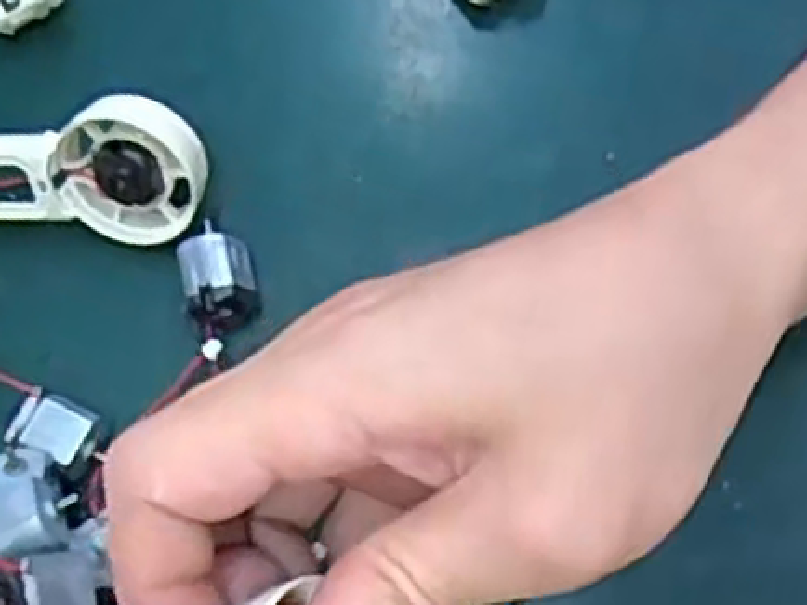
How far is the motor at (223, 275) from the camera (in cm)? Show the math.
Endpoints: (206, 227), (230, 335)
Actual size ≈ 3.1 cm
Apparent size = √((230 − 206)² + (335 − 227)²) = 111 px
Focal length ≈ 1230 px
Depth = focal length × actual size / apparent size = 1230 × 3.1 / 111 = 34.4 cm
